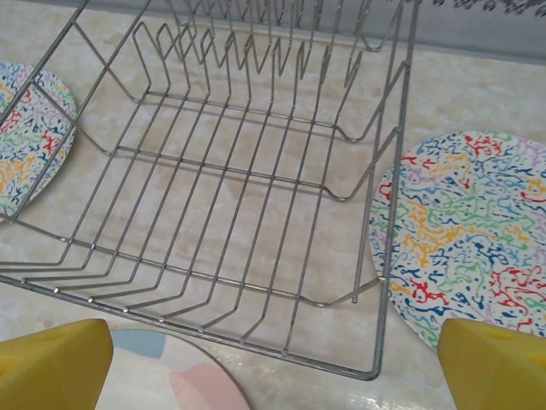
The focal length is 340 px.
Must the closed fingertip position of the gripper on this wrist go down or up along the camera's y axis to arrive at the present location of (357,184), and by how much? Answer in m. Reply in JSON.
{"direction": "up", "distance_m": 0.061}

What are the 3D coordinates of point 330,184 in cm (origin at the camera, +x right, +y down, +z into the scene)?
(6.2, -2.6, 36.3)

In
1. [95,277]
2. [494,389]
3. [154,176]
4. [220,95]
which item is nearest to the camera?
[494,389]

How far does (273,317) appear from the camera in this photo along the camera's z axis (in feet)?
1.015

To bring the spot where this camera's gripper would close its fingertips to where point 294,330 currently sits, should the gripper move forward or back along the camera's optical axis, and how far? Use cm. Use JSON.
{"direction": "forward", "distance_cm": 21.1}

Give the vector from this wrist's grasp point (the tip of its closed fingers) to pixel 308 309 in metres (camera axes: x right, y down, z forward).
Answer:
(0.032, 0.058, 0.217)

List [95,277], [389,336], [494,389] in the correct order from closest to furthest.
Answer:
1. [494,389]
2. [389,336]
3. [95,277]

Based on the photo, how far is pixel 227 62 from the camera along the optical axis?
381mm

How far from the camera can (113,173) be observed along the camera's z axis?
383 millimetres

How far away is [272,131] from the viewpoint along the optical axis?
395 mm

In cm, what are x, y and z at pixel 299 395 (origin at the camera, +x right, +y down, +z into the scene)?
(2.3, 15.8, 28.2)

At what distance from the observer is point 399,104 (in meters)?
0.402

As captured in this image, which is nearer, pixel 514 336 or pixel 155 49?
pixel 514 336

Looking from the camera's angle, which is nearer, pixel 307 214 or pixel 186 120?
pixel 307 214

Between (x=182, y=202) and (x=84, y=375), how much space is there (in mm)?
291

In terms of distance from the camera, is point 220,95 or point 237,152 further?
point 220,95

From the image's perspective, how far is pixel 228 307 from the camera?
31.5 cm

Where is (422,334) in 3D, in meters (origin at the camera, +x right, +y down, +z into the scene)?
(0.128, 0.108, 0.285)

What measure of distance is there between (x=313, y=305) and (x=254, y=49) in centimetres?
31.4

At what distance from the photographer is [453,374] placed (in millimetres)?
88

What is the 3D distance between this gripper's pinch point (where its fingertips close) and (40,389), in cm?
5.4

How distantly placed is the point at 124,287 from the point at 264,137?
218mm

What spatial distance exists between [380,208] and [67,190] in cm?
34.3

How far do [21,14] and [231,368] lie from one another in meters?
0.597

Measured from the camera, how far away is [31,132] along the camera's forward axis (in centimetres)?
40.7

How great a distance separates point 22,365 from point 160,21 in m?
0.532

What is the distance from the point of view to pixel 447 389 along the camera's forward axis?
10.96 inches
